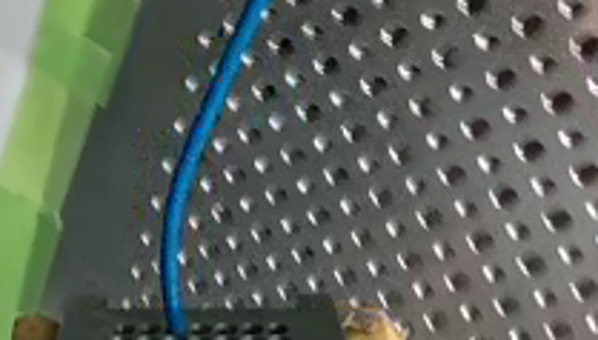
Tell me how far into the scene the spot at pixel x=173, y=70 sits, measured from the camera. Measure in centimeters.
35.6 cm
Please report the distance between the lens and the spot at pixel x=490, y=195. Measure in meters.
0.327 m
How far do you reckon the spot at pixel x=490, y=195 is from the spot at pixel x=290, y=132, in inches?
3.1 in
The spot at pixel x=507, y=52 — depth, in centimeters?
30.8 cm
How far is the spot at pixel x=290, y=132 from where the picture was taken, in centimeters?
34.7 cm
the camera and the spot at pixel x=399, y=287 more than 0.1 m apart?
yes
